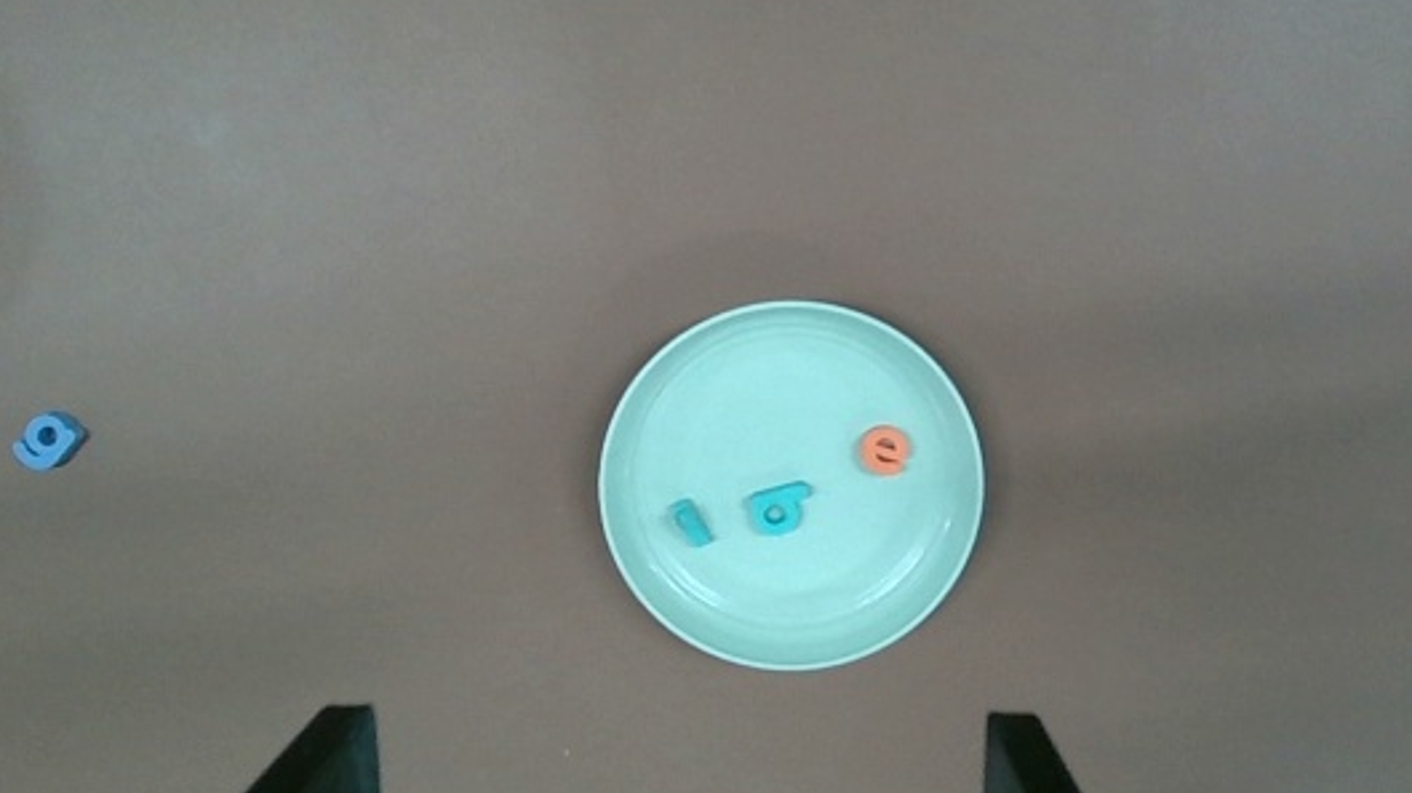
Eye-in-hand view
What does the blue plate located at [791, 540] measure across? It's about 198 mm across.
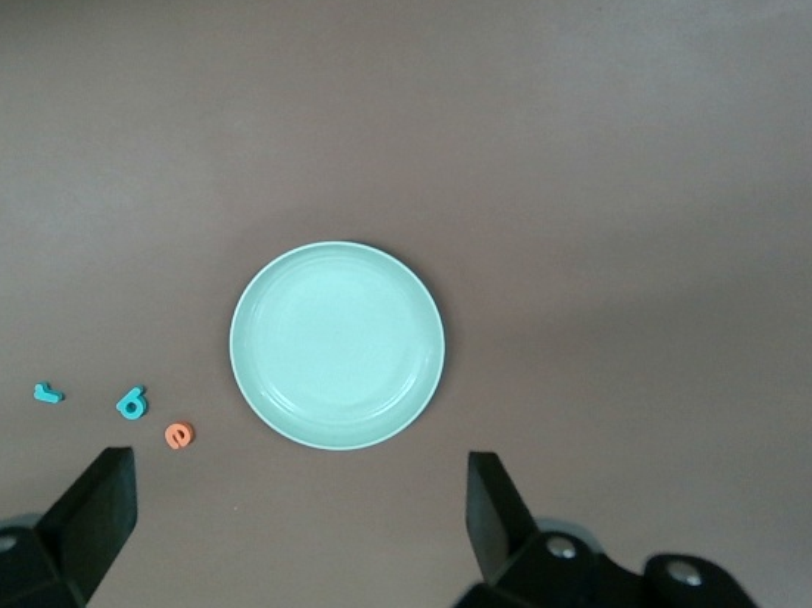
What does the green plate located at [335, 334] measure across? It's about 198 mm across.
